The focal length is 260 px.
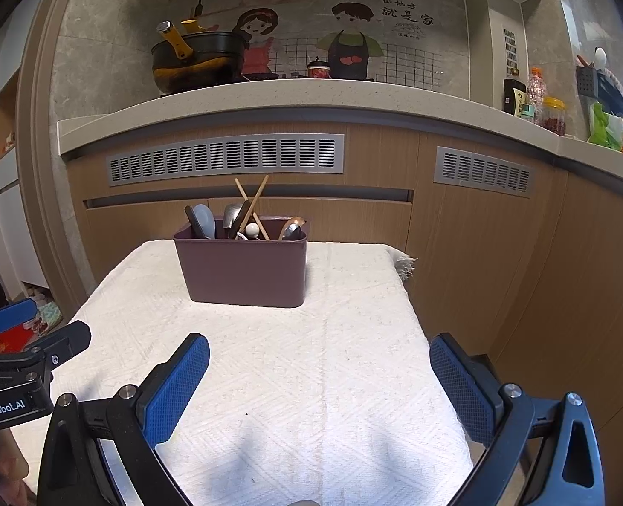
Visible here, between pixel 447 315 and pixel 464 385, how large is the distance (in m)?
0.680

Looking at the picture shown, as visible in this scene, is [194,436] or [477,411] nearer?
[477,411]

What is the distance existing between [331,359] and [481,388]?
23.7 cm

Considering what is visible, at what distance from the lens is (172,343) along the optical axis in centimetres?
29.1

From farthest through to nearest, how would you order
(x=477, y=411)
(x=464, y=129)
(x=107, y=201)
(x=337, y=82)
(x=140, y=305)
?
(x=107, y=201), (x=464, y=129), (x=337, y=82), (x=140, y=305), (x=477, y=411)

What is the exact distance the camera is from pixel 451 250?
0.564 metres

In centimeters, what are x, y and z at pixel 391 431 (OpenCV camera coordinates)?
(7.4, 16.8, 19.7)

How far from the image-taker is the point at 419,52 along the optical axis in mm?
782

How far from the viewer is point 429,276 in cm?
59.9

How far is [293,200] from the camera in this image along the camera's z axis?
1.753 ft

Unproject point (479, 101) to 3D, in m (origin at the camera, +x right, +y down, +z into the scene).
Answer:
(0.677, -0.622, 0.772)

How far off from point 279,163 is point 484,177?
451 millimetres

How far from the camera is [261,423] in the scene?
0.208m

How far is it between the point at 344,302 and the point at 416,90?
1.327ft

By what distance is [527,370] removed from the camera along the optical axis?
519 millimetres

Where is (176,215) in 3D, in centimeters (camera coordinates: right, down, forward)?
(-32.0, -8.8, 55.9)

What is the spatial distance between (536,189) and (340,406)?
26.68 inches

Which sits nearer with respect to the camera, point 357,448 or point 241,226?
point 357,448

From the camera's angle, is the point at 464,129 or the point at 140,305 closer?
the point at 140,305

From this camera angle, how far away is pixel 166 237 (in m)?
0.585

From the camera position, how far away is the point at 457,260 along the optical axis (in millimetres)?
575

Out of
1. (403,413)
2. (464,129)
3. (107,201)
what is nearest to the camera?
(403,413)

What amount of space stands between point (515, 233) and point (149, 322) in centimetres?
81.1
